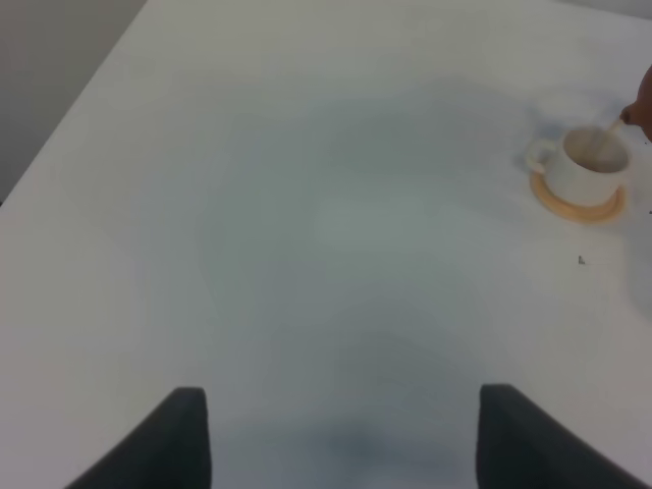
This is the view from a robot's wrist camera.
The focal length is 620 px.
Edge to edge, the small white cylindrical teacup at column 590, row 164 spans 6.1 centimeters.
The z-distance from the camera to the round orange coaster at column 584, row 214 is 47.8 centimeters.
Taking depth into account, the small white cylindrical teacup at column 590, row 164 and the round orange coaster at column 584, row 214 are 4.0 centimeters apart.
